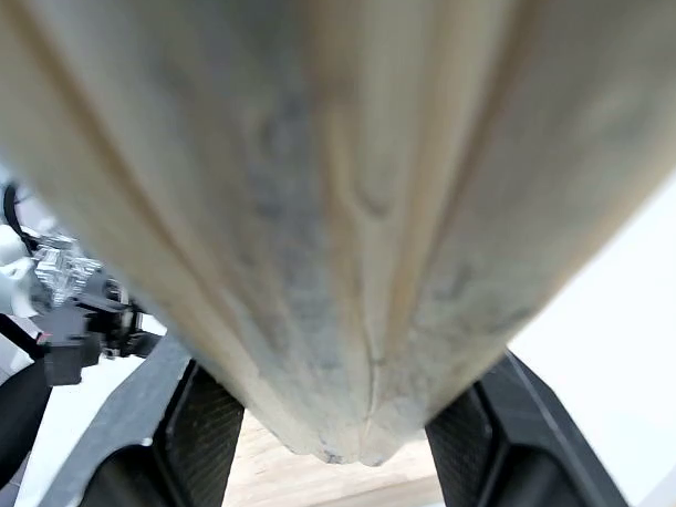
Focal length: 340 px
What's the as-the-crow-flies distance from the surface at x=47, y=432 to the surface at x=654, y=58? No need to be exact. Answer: That's roughly 20 in.
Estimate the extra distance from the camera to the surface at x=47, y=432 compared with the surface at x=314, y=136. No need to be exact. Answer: 12 in farther.
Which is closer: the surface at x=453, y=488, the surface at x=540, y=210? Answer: The surface at x=540, y=210 is nearer.
